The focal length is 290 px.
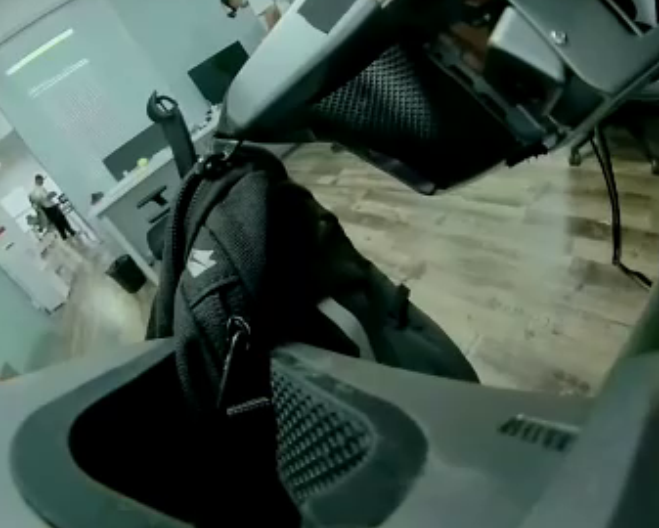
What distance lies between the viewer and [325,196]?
7.367 ft

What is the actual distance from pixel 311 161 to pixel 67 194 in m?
2.394

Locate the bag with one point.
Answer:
(241, 249)

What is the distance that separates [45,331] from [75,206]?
1.318 metres

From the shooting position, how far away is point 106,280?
106.36 inches

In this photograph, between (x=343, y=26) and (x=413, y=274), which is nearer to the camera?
(x=343, y=26)

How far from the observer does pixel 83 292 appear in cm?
270.3

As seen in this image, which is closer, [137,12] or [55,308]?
[137,12]

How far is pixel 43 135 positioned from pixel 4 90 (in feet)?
1.970

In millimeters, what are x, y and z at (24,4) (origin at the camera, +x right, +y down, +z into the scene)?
(-2563, -2330, 1008)

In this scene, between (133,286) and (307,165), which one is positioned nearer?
(133,286)

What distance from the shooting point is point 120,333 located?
189.1 cm

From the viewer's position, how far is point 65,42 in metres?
1.443

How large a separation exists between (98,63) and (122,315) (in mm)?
2425

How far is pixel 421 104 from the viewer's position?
13.5 cm

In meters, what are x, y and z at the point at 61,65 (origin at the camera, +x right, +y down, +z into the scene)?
(-2.299, -1.770, 1.499)

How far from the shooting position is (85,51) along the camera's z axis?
5.270 feet

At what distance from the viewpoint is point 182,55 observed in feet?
7.441
